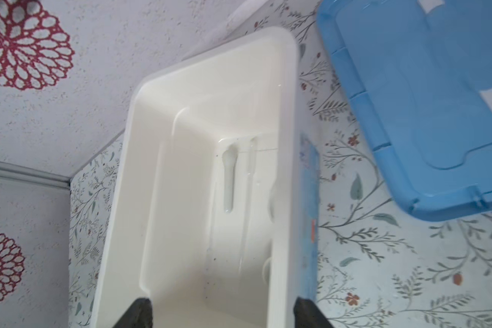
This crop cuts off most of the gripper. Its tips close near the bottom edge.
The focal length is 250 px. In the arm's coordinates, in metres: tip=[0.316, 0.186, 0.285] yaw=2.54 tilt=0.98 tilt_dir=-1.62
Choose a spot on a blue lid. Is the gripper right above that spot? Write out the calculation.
Blue lid: pixel (455, 31)
Spot straight below the gripper: (365, 274)
Error right in the picture ≈ 0.134 m
Error up in the picture ≈ 0.248 m
Picture right, in the arm's axes = (cos(yaw), sin(yaw)) = (cos(2.54), sin(2.54)) = (-0.824, 0.566)
Picture up, in the arm's axes = (-sin(yaw), cos(yaw)) = (-0.566, -0.824)
Move = error right · picture right + error up · picture up = 0.134 · (-0.824, 0.566) + 0.248 · (-0.566, -0.824) = (-0.251, -0.129) m
New position = tip + move = (0.316, 0.186) + (-0.251, -0.129) = (0.065, 0.057) m
Length of the move = √((-0.251)² + (-0.129)²) = 0.282 m
Lined up (within 0.02 m)? 0.282 ≥ 0.02, so no
